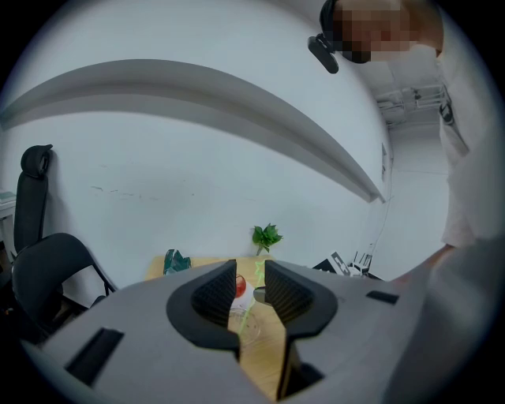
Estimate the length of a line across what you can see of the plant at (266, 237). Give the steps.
Real size ≈ 14.6 cm
Opposite edges: (253, 241), (278, 234)
Size in pixels = √((278 − 253)² + (241 − 234)²) = 26 px
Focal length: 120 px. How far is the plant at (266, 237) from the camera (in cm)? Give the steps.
Distance = focal length × real size / size in pixels = 120 × 14.6 / 26 = 67.4 cm
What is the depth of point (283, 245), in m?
0.74
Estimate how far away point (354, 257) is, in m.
1.47
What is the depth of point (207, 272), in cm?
8.3
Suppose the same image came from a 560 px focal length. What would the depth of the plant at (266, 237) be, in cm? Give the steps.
Distance = focal length × real size / size in pixels = 560 × 14.6 / 26 = 314.5 cm
